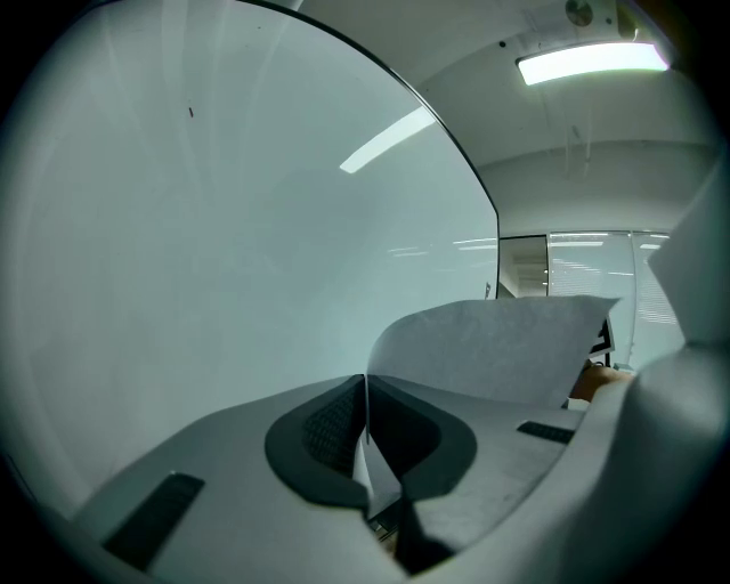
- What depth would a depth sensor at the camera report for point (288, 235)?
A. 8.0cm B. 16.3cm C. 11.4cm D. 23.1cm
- C
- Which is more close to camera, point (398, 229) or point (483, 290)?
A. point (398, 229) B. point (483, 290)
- A
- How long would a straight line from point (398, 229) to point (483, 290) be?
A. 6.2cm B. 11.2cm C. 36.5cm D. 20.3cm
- C
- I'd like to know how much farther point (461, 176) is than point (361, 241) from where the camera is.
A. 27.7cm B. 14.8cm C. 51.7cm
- B
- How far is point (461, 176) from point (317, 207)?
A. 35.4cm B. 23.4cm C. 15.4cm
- A
